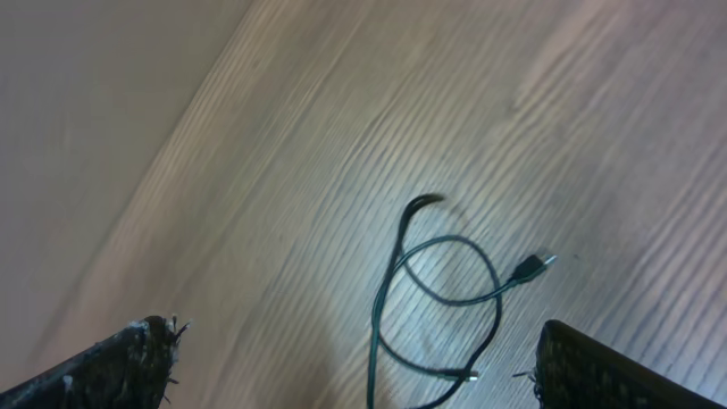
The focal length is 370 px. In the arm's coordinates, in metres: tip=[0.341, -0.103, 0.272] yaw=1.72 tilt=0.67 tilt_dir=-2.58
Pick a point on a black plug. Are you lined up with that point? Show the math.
Black plug: at (536, 263)
Where the gripper would land if lowered vertically: (447, 287)
Error right in the picture ≈ 0.081 m
Error up in the picture ≈ 0.023 m
Picture right, in the arm's axes = (cos(yaw), sin(yaw)) = (cos(1.72), sin(1.72)) = (-0.149, 0.989)
Picture up, in the arm's axes = (-sin(yaw), cos(yaw)) = (-0.989, -0.149)
Move = error right * picture right + error up * picture up = 0.081 * (-0.149, 0.989) + 0.023 * (-0.989, -0.149) = (-0.035, 0.077) m
New position = tip + move = (0.341, -0.103) + (-0.035, 0.077) = (0.306, -0.026) m
Length of the move = sqrt((-0.035)^2 + 0.077^2) = 0.085 m
Lined up (within 0.02 m)? 0.085 >= 0.02, so no
